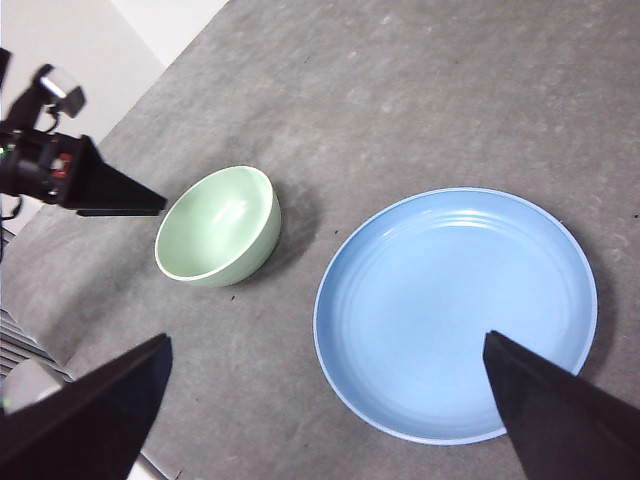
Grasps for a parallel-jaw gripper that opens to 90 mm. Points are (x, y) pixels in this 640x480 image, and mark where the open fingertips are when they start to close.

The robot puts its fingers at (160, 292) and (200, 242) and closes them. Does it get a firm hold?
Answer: Yes

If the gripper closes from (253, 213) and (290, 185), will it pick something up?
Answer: Yes

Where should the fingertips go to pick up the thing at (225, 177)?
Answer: [[172, 299], [205, 265]]

